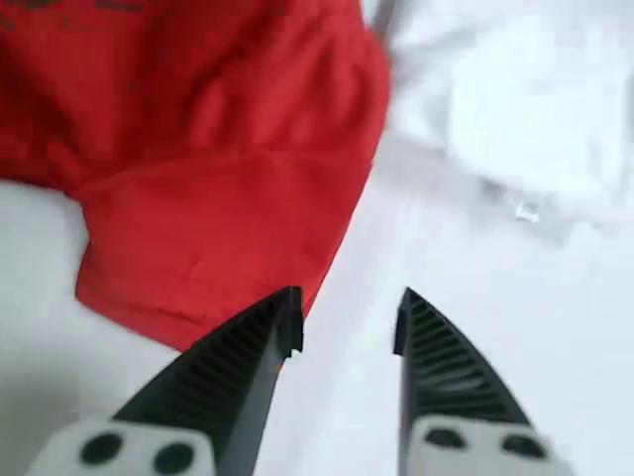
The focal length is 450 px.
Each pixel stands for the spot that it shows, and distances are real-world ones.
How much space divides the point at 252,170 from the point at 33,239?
0.347ft

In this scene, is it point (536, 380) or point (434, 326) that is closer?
point (434, 326)

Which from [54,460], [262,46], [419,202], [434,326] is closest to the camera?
[54,460]

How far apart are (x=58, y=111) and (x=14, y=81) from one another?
2.3 centimetres

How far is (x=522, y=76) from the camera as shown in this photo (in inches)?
8.98

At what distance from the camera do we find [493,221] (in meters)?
0.26

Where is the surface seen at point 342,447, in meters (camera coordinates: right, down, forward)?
(0.008, 0.114, 0.244)

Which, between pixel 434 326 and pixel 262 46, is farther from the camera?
pixel 262 46

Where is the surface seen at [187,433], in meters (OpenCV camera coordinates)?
(-0.023, 0.033, 0.075)

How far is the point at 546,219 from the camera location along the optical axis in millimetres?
265

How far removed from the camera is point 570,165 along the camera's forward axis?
23.4 cm

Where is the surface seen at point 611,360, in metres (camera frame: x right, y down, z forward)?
(0.178, 0.076, 0.280)

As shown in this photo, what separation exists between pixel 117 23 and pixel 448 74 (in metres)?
0.15

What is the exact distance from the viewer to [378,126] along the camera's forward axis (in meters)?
0.22

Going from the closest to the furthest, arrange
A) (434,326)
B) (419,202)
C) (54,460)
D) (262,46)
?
(54,460), (434,326), (262,46), (419,202)

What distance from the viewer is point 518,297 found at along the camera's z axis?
26.4 cm

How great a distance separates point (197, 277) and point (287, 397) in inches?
3.12

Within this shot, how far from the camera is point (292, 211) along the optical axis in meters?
0.23

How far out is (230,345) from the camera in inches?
4.18

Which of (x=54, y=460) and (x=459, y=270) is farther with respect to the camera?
(x=459, y=270)

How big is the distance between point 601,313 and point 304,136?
21.2cm

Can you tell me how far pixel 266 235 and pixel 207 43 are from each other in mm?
95

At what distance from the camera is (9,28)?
0.626ft
